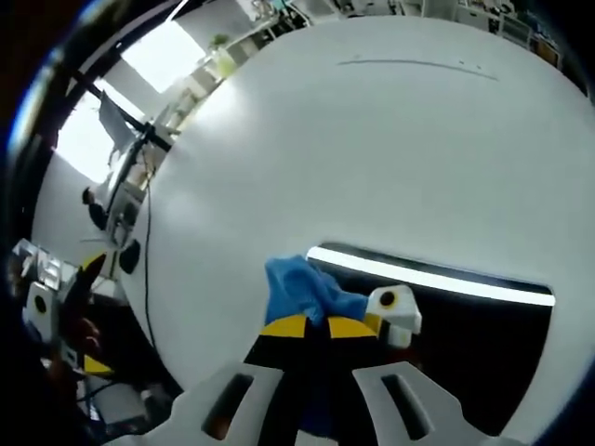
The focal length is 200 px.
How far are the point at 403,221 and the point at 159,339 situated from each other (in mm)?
360

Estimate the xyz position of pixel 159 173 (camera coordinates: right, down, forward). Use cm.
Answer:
(-41.0, -15.1, 41.2)

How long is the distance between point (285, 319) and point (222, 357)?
0.126m

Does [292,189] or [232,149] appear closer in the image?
[292,189]

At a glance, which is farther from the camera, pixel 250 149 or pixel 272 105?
pixel 272 105

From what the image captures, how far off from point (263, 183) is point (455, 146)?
0.207 metres

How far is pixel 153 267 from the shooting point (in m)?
0.263

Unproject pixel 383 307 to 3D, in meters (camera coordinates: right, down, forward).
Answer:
(0.046, 0.049, 0.108)

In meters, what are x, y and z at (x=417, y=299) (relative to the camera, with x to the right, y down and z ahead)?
(0.074, 0.048, 0.111)

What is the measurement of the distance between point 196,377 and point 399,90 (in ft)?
1.449

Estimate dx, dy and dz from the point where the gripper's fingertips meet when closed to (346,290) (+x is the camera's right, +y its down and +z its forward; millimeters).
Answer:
(16, -11, 6)

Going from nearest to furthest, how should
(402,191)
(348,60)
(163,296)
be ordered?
(402,191), (163,296), (348,60)

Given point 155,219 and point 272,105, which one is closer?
point 272,105

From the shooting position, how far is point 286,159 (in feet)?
0.694

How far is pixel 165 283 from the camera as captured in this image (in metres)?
0.232

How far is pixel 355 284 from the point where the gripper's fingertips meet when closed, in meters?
0.027

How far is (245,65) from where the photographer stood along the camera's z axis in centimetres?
51.5

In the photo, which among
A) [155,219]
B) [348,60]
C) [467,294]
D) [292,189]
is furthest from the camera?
[155,219]

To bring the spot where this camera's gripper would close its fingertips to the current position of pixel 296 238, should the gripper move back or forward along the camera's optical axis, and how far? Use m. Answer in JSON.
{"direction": "forward", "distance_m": 0.043}

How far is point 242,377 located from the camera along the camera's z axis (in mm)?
51

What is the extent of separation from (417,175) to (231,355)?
241mm

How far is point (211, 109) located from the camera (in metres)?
0.416

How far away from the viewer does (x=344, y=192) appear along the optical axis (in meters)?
0.168

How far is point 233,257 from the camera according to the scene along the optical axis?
19.2cm

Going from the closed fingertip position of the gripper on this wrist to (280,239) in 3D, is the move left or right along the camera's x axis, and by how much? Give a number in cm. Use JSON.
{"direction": "left", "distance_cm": 3.6}

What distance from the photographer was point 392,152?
163mm

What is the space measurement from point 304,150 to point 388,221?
12.2 centimetres
